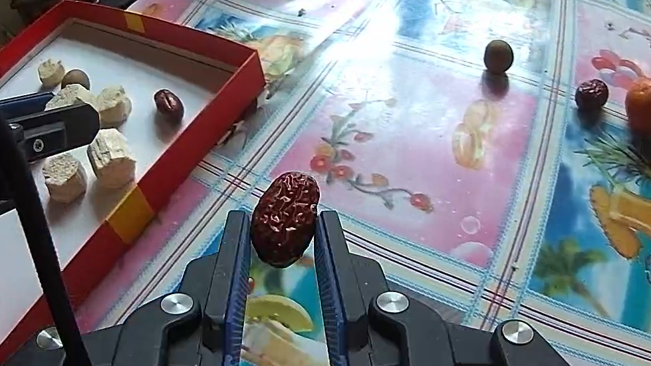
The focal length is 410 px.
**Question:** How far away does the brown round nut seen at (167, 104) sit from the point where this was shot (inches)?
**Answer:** 10.1 in, roughly.

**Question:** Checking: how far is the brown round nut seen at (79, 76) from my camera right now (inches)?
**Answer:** The camera is 11.4 in from the brown round nut seen at (79, 76).

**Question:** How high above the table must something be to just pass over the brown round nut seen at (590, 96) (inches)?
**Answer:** Its top is 0.7 in up.

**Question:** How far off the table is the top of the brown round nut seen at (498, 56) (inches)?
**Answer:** It reaches 0.8 in.

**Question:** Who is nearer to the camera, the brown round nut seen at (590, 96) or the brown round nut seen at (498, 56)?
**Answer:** Going with the brown round nut seen at (590, 96).

